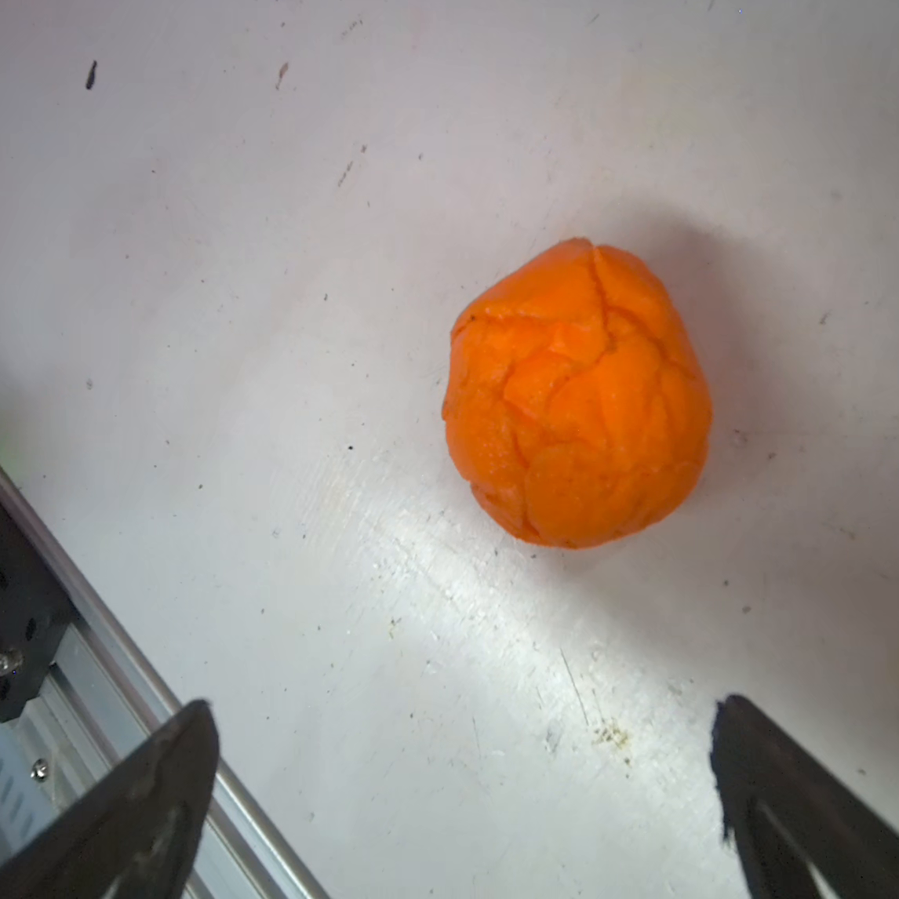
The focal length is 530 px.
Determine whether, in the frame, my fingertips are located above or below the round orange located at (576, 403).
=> below
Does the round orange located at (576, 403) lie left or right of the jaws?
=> right
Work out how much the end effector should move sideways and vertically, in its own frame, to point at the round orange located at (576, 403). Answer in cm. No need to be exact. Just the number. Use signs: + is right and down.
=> [2, -4]
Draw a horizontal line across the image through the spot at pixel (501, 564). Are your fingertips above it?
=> no
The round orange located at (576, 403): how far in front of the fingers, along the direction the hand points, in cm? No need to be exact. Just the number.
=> 4
